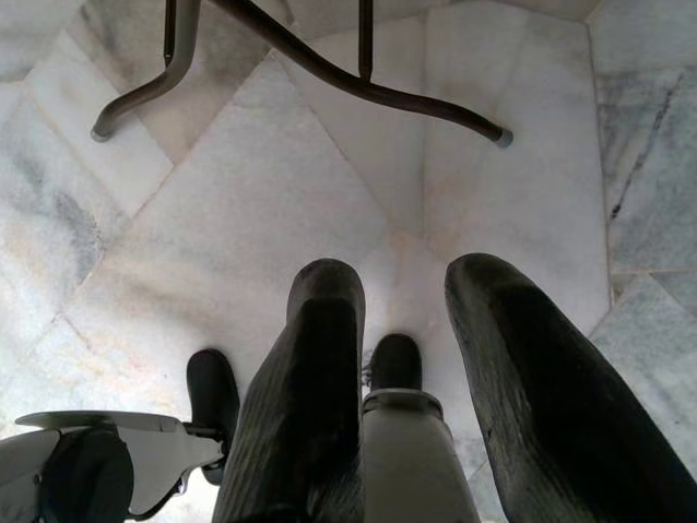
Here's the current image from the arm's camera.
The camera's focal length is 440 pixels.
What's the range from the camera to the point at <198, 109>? roughly 67.6 centimetres
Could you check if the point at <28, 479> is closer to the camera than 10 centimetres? no
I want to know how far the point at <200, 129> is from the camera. roughly 67.2 centimetres
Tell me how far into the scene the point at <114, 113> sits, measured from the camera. roughly 60.4 centimetres
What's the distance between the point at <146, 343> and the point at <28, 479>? roughly 39.4 centimetres
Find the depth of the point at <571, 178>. roughly 62.1 centimetres
